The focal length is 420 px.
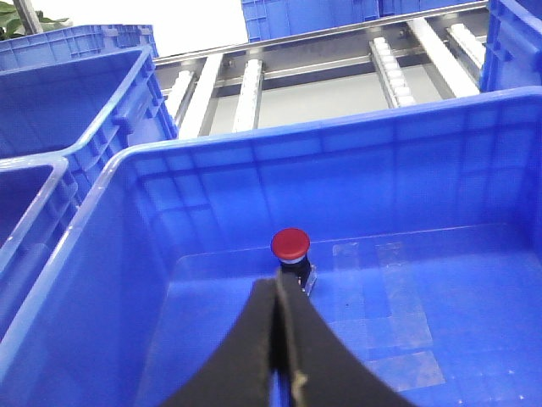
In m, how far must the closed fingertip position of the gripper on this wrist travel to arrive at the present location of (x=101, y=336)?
0.288

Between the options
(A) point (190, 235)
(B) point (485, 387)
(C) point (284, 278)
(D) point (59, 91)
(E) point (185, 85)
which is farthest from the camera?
(E) point (185, 85)

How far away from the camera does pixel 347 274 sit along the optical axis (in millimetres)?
462

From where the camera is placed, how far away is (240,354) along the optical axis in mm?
76

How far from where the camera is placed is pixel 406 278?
1.458 ft

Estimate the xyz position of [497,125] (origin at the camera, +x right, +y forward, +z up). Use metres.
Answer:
(0.214, 0.393, 0.064)

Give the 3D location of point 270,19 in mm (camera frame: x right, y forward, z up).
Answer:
(7, 1352, 563)

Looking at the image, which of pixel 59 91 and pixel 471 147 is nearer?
pixel 471 147

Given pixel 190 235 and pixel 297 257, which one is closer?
pixel 297 257

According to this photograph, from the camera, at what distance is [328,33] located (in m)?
1.013

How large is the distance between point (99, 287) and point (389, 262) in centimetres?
29.7

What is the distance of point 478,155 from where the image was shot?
1.357ft

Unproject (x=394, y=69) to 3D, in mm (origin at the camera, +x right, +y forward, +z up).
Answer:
(258, 860, 256)

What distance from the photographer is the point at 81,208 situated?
0.370 meters

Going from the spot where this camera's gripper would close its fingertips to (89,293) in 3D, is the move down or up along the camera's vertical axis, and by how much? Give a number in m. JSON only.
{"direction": "down", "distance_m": 0.050}

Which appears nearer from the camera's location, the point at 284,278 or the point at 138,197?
the point at 284,278

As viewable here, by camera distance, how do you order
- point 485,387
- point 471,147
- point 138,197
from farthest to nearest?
point 138,197
point 471,147
point 485,387

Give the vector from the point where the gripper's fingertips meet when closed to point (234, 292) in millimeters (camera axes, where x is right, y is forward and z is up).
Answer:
(-41, 353, -79)

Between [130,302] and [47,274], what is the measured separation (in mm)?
109

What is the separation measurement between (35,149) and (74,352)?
0.633 meters

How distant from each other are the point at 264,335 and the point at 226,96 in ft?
3.140

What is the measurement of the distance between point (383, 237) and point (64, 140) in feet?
2.089

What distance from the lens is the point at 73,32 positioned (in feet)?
4.515

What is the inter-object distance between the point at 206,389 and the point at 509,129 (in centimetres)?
41.5

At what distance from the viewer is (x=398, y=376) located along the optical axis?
37.3cm

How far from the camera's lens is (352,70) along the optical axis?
1014 millimetres

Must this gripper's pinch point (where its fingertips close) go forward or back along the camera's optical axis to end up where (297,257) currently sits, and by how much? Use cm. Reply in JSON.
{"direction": "forward", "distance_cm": 28.3}
